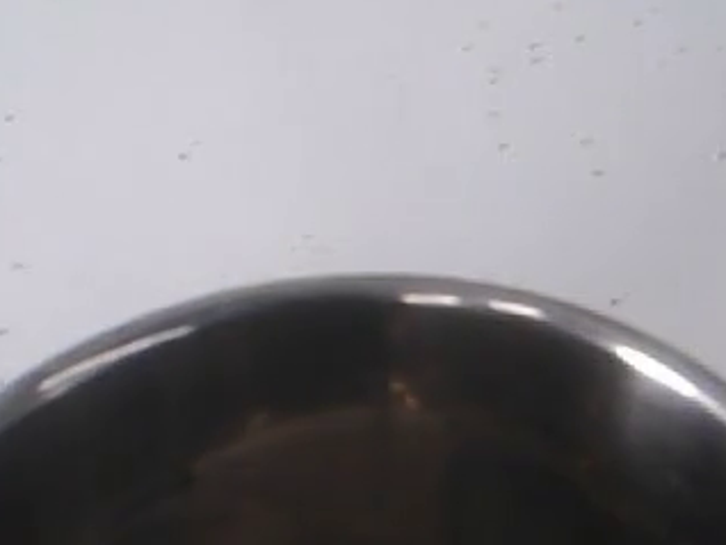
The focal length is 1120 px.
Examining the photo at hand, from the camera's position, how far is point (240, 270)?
26.3 centimetres

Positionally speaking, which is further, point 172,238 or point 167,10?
point 167,10

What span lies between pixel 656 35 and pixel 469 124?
0.05 meters

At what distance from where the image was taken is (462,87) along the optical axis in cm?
27.8

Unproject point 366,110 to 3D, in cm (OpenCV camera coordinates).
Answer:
(0.1, -4.0, 27.9)

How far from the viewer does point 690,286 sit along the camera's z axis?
0.823 feet

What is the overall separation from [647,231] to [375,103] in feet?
0.24

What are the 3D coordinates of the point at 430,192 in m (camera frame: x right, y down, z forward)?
(0.016, -0.019, 0.267)

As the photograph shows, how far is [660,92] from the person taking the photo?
0.894 ft

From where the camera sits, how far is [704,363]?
24.2cm

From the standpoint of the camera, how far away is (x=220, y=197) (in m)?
0.27

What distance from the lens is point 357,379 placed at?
10.0 cm

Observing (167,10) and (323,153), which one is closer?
(323,153)

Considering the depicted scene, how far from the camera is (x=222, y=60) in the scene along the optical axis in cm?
28.9

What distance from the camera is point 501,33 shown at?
284mm

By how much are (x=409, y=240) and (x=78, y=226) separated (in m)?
0.08

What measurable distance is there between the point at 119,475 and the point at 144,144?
192 mm

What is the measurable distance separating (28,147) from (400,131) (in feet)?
0.31

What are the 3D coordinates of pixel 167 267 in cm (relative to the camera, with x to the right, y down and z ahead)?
(-4.6, -0.1, 26.6)

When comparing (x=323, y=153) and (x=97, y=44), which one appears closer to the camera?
(x=323, y=153)

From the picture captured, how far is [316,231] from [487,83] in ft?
0.19
